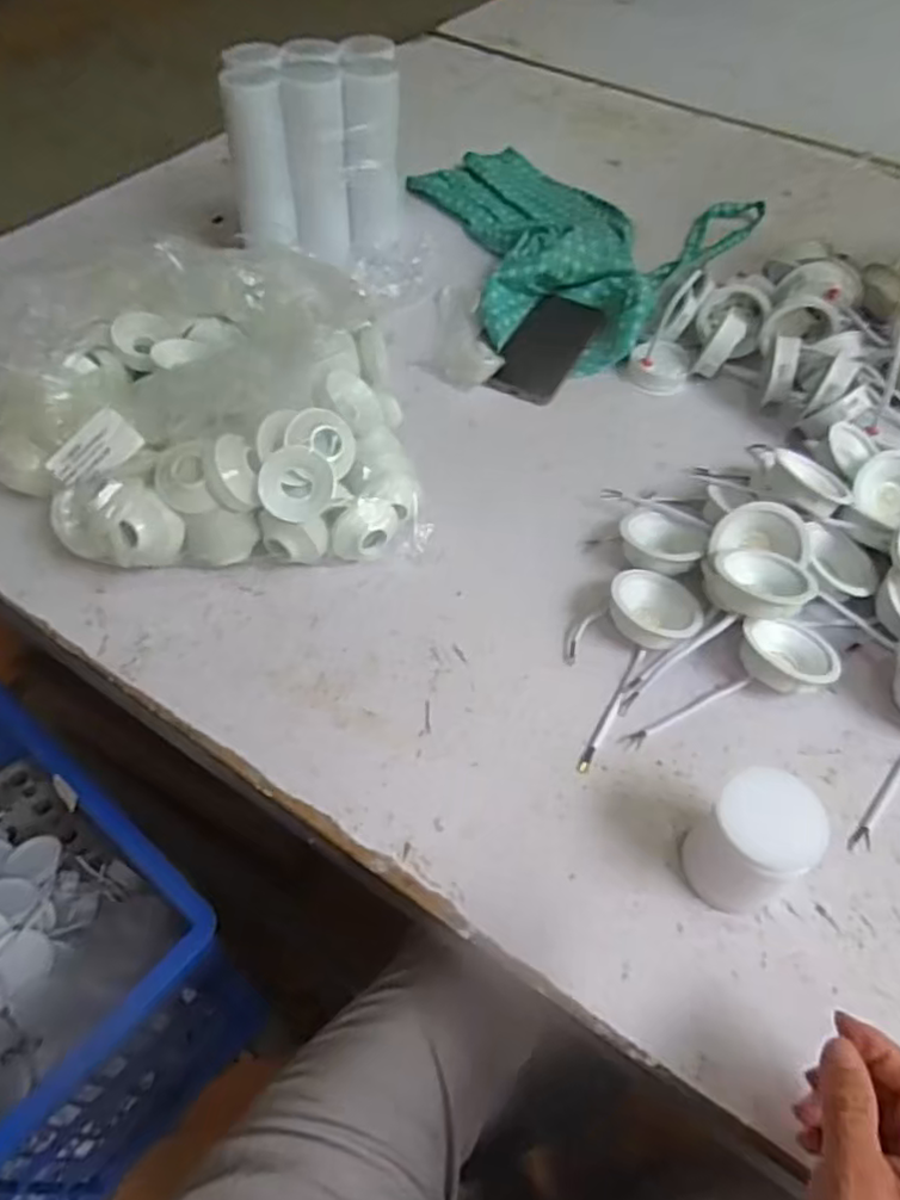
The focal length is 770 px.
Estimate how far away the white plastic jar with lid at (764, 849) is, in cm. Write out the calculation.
Endpoints: (697, 897), (808, 786)
Physical size: about 9.3 cm
Apparent size = sqrt((808 - 697)^2 + (897 - 786)^2) = 157 px
Distance = focal length * physical size / apparent size = 770 * 9.3 / 157 = 45.6 cm
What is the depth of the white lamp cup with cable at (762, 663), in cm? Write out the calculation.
Endpoints: (624, 739), (841, 671)
Physical size: about 16.4 cm
Apparent size = sqrt((841 - 624)^2 + (739 - 671)^2) = 227 px
Distance = focal length * physical size / apparent size = 770 * 16.4 / 227 = 55.6 cm
